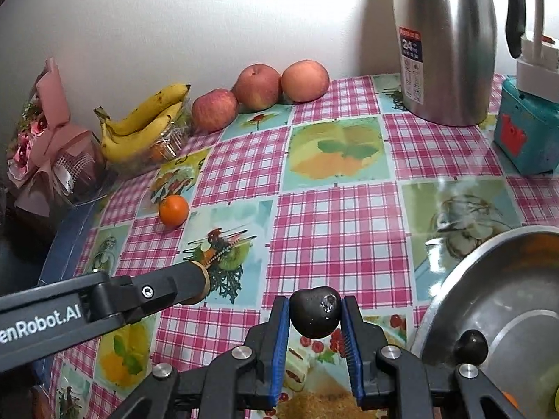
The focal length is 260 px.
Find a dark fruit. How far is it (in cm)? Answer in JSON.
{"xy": [316, 308], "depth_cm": 11.6}
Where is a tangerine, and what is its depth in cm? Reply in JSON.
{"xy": [173, 210], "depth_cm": 27.5}
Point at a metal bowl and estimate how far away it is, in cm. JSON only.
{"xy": [509, 290], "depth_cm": 16.0}
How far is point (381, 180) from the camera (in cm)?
24.8
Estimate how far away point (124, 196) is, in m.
0.374
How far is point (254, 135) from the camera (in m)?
0.345
